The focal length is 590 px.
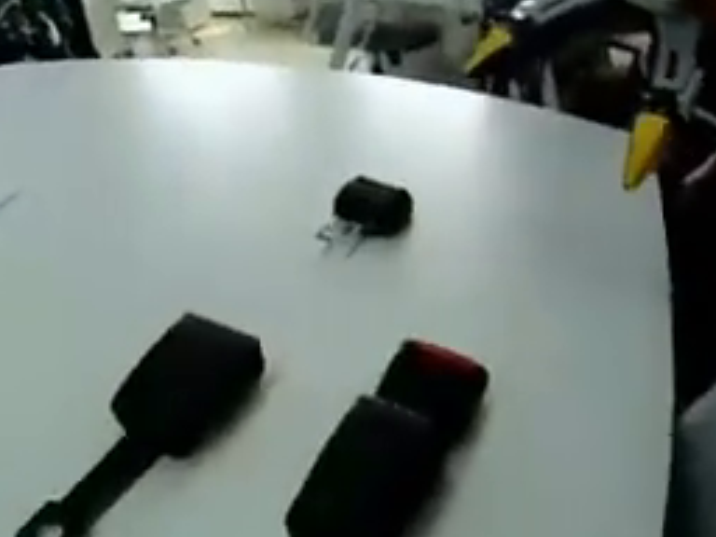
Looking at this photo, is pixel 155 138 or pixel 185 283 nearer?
pixel 185 283

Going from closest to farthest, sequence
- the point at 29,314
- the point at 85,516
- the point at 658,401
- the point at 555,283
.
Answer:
1. the point at 85,516
2. the point at 658,401
3. the point at 29,314
4. the point at 555,283

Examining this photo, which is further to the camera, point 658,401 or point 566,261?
point 566,261

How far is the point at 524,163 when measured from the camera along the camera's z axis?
1.867 ft

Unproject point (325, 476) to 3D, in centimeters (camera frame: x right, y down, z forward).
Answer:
(-1.1, 8.7, 23.8)

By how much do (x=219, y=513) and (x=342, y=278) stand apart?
0.191 metres

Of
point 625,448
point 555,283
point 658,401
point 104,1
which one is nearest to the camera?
point 625,448

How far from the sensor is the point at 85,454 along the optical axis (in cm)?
26.6

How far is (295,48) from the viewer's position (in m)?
3.474

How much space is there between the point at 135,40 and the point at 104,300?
13.189 ft

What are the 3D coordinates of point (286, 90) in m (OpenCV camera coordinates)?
(-0.082, -0.229, 0.737)

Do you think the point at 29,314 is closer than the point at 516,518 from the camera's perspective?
No

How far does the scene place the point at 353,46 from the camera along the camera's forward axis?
2091 millimetres

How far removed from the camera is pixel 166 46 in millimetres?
3728

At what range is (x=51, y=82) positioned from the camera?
86.2cm

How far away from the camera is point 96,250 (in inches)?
16.65

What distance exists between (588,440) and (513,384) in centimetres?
5.5

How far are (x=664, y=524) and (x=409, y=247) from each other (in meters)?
0.256

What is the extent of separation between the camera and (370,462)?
24.1cm

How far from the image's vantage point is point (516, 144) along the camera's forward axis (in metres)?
0.609

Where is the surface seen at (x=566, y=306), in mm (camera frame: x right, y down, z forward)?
(143, 21, 385)

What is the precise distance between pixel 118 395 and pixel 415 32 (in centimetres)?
205.8

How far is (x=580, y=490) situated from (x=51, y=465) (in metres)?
0.268
